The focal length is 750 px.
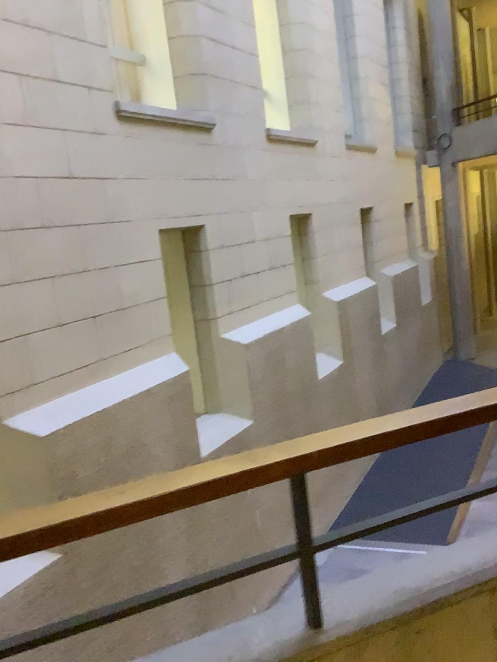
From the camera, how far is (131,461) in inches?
65.4

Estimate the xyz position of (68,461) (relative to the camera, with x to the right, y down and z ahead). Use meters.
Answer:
(-0.38, 0.28, 1.60)

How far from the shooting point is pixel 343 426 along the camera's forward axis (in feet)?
5.96

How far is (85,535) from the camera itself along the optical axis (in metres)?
1.51

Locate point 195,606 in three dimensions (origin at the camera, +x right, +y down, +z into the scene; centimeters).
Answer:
(-12, 64, 175)

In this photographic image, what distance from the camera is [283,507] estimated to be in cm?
172

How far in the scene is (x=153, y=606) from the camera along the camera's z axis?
1.64 metres

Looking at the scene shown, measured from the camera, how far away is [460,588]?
1.87 m

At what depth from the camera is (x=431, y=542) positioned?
2015mm

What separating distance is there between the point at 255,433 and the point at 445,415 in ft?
1.56

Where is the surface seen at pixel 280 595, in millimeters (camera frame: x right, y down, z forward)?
(77, 648, 1834)

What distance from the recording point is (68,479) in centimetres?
159

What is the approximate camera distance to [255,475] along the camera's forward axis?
1634mm
